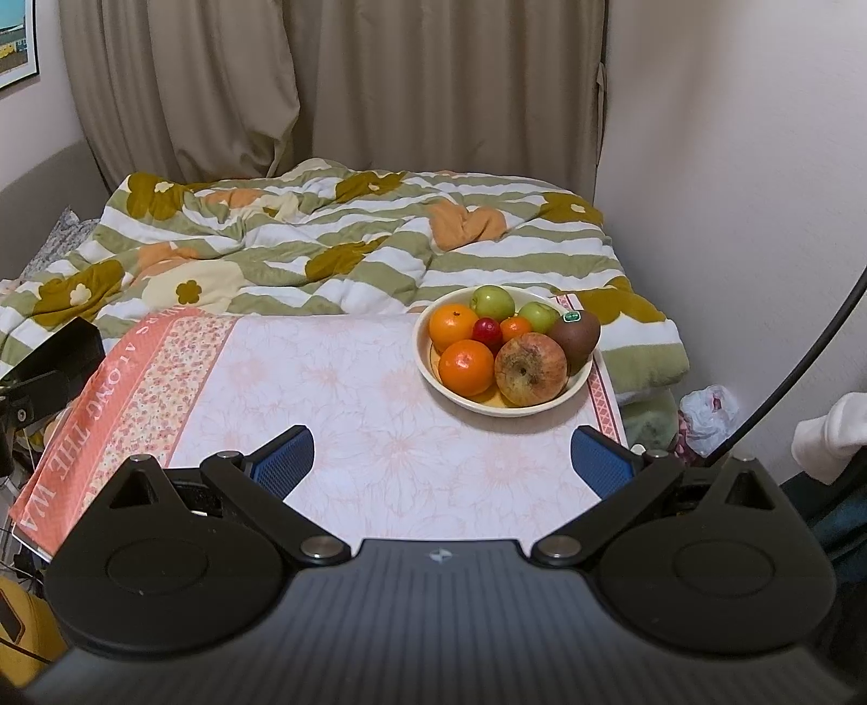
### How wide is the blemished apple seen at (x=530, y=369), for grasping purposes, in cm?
7.1 cm

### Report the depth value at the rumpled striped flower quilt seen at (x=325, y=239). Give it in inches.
41.2 in

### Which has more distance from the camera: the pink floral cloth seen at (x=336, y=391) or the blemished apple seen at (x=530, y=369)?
the pink floral cloth

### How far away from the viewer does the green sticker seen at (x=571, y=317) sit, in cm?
41.6 cm

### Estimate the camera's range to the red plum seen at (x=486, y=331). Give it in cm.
42.3 cm

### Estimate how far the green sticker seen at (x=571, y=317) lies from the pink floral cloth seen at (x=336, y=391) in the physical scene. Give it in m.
0.266 m

